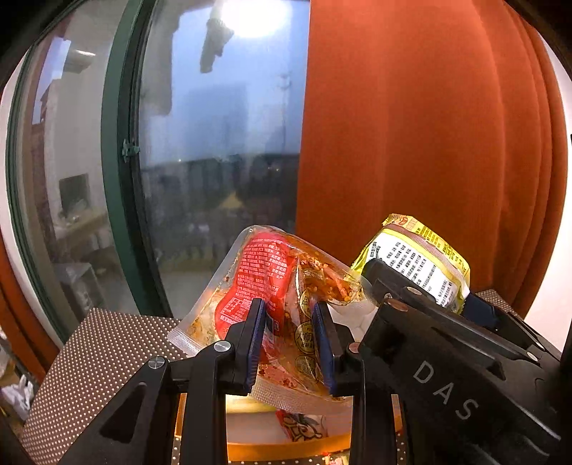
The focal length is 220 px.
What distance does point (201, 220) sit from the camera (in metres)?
0.502

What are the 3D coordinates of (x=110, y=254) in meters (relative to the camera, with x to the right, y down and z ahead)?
(-0.544, 0.025, 0.515)

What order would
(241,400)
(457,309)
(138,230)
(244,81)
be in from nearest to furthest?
(457,309), (241,400), (244,81), (138,230)

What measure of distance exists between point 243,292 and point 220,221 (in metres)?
0.415

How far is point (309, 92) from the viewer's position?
24.5cm

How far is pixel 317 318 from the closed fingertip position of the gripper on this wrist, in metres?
0.034

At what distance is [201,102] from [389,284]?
50.0cm

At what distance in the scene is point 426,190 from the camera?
0.324 m

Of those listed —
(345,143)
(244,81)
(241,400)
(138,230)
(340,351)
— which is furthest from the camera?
(138,230)

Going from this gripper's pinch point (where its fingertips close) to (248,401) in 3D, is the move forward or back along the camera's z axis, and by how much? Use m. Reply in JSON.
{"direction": "forward", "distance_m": 0.100}

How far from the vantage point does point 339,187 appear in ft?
1.032

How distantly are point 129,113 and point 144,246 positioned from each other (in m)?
0.346

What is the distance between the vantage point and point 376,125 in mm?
271

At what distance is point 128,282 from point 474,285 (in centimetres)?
95.0

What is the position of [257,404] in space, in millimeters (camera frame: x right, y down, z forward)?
(-39, 204, 232)

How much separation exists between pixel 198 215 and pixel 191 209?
2.2 cm

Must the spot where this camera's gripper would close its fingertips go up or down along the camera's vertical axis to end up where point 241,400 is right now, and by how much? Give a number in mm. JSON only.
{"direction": "down", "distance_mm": 162}

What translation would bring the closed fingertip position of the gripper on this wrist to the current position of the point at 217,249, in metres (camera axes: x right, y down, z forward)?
(-0.178, -0.028, 0.407)

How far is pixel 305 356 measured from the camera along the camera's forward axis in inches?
4.26

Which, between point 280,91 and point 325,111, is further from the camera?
point 280,91

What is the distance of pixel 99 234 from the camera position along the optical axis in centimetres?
49.2

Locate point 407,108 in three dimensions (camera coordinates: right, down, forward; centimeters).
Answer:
(18.5, -21.4, 25.8)

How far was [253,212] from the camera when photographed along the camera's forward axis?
0.500 meters

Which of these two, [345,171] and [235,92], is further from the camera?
[235,92]

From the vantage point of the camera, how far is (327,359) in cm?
7.5

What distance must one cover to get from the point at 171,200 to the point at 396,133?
494 mm

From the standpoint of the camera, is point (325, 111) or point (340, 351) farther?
point (325, 111)
